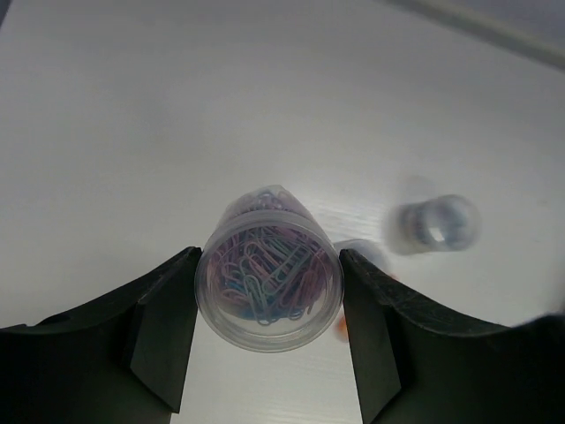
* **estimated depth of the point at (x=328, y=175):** 39.5 centimeters
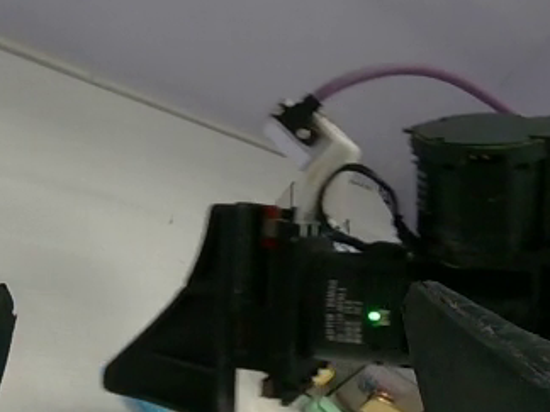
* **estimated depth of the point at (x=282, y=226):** 31.1 centimeters
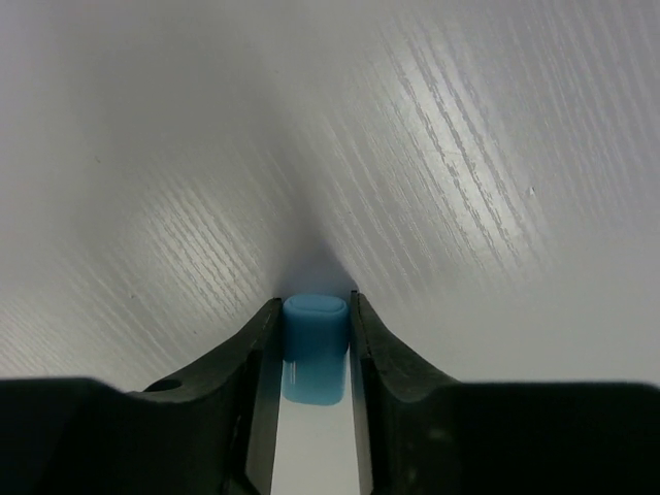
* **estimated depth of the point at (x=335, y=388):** 13.7 centimeters
